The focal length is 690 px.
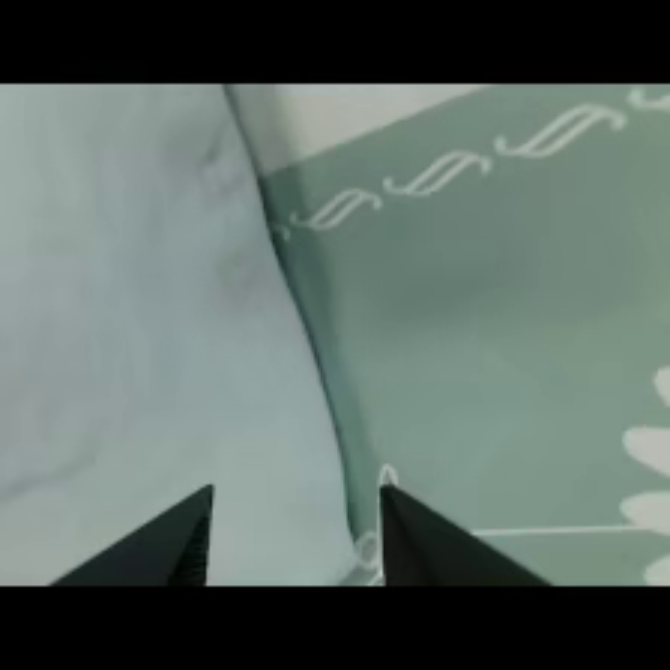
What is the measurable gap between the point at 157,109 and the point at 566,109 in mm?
146

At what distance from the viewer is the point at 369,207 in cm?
22.5

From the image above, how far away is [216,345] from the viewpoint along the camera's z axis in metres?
0.275

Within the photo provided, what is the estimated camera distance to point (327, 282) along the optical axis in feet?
0.789

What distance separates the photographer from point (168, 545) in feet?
0.488

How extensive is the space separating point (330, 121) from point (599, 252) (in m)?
0.094

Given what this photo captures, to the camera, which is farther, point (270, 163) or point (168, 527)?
point (270, 163)

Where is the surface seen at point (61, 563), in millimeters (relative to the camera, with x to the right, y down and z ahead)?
(-123, 103, 368)

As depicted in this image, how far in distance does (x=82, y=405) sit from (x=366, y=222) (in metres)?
0.175

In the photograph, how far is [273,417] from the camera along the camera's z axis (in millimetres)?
270

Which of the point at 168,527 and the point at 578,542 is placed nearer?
the point at 168,527

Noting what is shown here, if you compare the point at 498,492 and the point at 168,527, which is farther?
the point at 498,492

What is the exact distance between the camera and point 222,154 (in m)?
0.248

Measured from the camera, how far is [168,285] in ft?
0.915

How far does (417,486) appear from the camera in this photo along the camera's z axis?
0.246 metres

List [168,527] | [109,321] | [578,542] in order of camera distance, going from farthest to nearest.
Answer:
[109,321]
[578,542]
[168,527]

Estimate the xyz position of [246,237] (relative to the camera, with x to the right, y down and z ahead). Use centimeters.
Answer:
(-1.6, -5.0, 25.2)

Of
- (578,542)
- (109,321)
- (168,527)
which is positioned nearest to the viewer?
(168,527)

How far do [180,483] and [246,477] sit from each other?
39mm

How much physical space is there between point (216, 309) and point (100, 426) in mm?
99

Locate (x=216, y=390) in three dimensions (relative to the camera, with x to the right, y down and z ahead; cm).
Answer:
(-3.0, 0.7, 28.2)

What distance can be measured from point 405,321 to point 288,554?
0.375ft

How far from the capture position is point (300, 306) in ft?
0.819
